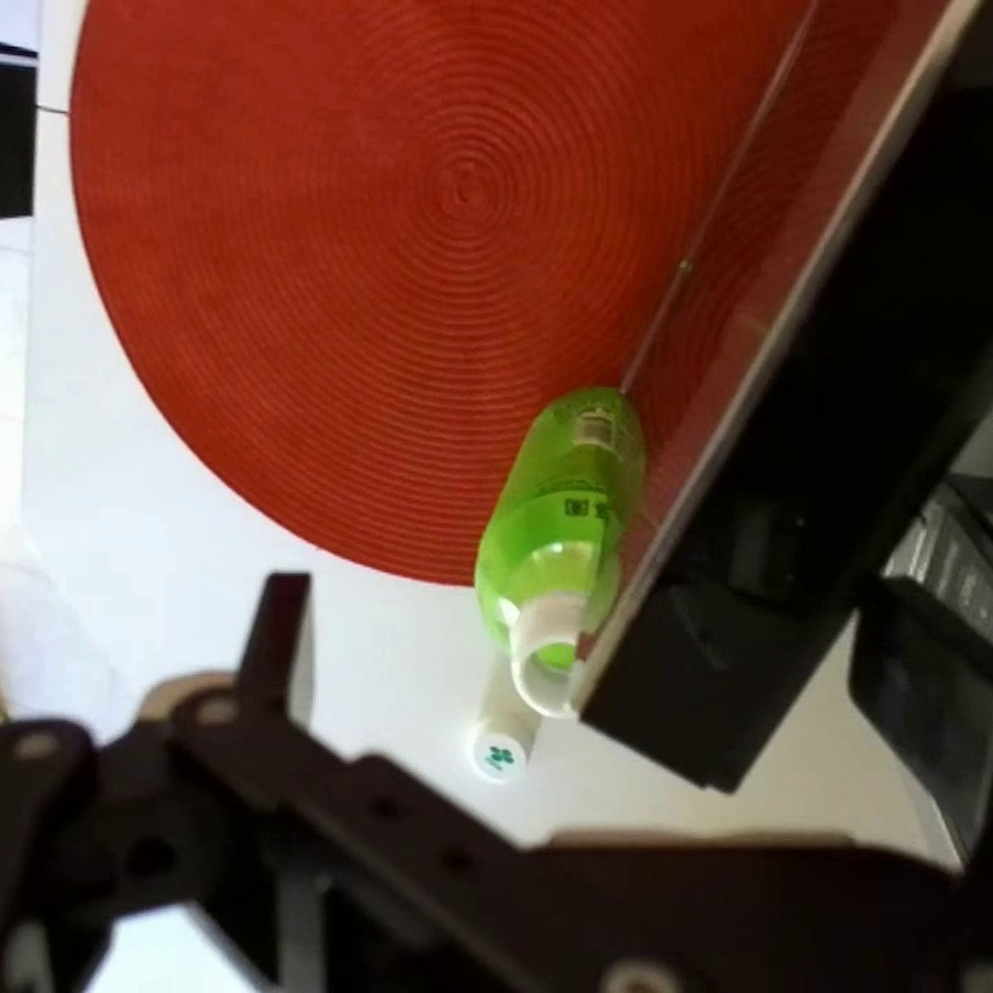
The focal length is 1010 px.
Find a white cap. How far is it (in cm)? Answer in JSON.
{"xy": [546, 625], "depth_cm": 27.2}
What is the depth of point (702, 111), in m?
0.403
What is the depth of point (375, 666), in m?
0.523
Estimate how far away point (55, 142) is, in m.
0.474
